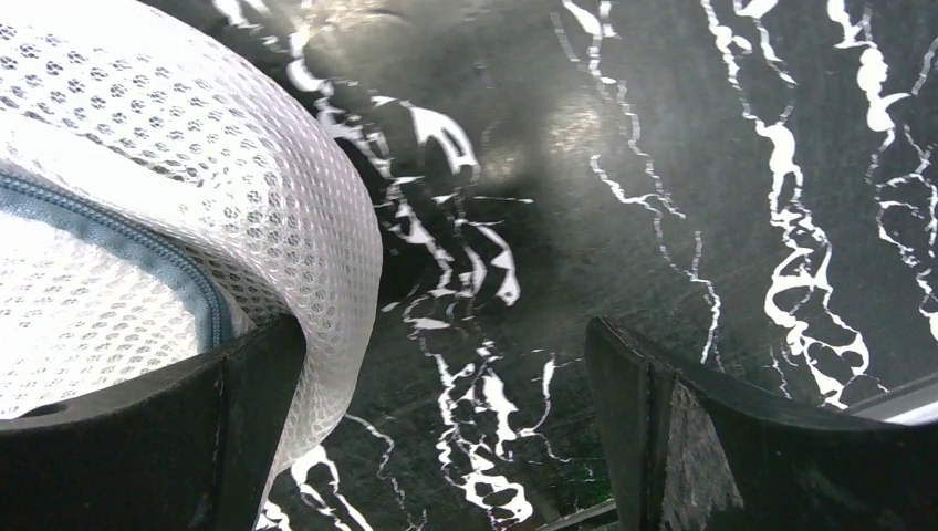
Prompt: State the lateral offset of the zipper at (33,190) with respect to the gripper tips.
(1) left 3.9 inches
(2) right 3.9 inches
Response: 1

Prompt: i need the depth for the zipper at (33,190)
(1) 4.6 inches
(2) 1.0 inches
(3) 2.2 inches
(4) 9.7 inches
Response: 1

